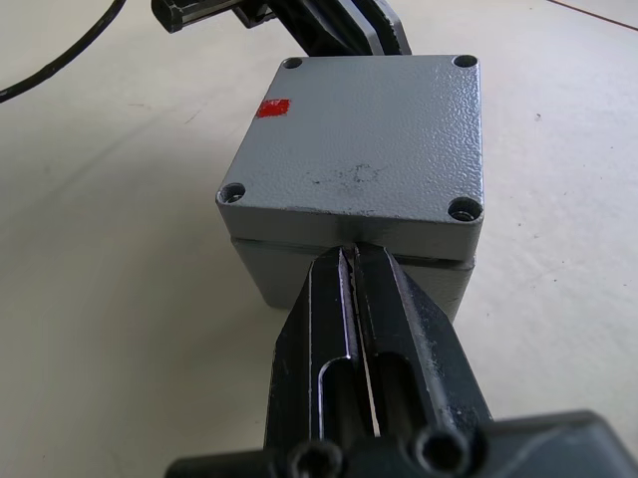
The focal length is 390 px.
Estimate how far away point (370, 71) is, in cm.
12.8
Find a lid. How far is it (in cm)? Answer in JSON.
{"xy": [364, 139], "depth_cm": 11.1}
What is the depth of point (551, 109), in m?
0.215
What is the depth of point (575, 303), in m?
0.151
